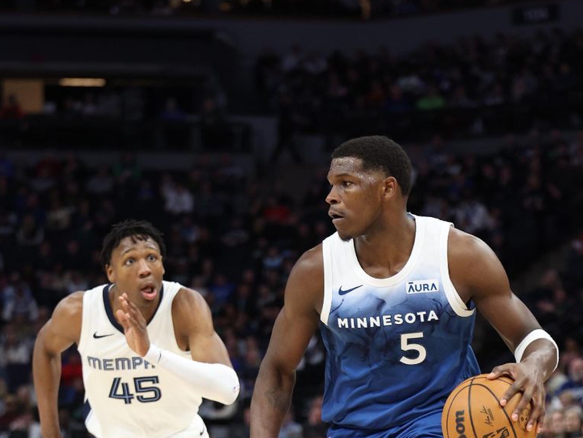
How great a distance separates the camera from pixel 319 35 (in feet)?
80.7

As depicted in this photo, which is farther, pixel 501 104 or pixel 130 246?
pixel 501 104

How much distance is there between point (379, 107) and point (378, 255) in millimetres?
17362

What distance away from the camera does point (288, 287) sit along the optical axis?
471 centimetres

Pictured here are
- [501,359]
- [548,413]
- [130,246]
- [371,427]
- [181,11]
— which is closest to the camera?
[371,427]

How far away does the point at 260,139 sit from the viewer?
22053 mm

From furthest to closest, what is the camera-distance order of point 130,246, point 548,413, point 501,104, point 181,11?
point 181,11 → point 501,104 → point 548,413 → point 130,246

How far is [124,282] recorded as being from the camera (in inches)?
229

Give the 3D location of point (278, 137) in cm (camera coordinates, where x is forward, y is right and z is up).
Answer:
(2201, -26, 165)

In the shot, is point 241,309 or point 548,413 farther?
point 241,309

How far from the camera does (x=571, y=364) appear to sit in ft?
39.0

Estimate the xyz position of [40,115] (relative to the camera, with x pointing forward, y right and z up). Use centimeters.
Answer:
(2032, -469, 192)

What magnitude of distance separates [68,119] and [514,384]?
17288 mm

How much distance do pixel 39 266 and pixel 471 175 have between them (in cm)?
726

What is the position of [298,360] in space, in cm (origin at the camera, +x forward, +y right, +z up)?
(472, 3, -61)

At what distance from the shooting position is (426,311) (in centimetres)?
454

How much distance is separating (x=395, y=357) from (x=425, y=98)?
1720 cm

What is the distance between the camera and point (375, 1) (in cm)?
2539

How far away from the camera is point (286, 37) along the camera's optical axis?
24373 mm

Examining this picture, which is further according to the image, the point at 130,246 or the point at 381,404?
the point at 130,246

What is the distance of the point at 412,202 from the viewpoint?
56.0 feet

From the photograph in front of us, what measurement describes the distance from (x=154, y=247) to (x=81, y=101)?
18719 millimetres

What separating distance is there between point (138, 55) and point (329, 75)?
430 cm
